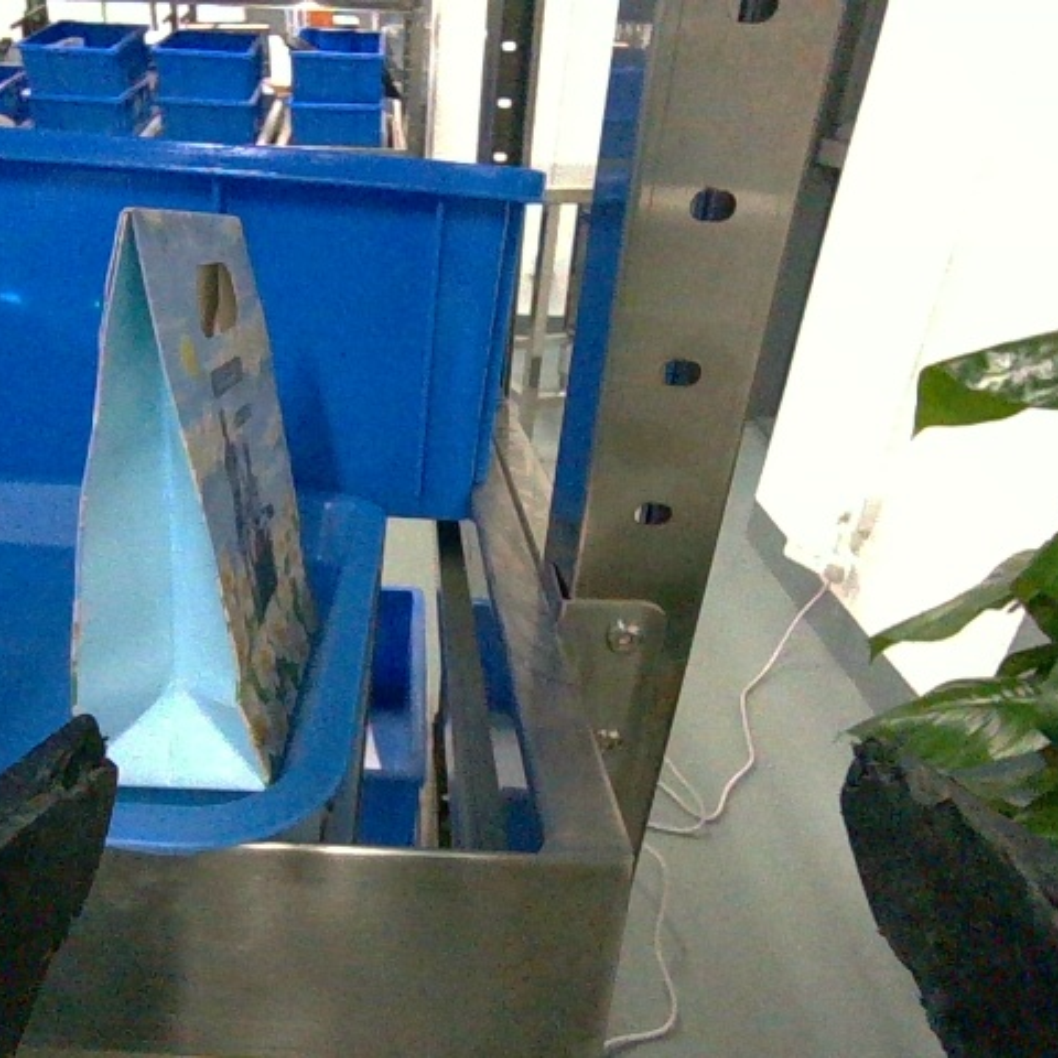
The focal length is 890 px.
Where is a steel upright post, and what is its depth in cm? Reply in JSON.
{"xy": [666, 355], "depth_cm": 29.3}
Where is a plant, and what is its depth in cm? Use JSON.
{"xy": [1048, 591], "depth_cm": 97.0}
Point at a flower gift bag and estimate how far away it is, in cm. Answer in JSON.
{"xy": [195, 505], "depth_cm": 25.8}
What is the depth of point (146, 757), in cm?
27.3
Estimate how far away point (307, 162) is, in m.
0.404
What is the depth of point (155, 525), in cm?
26.6
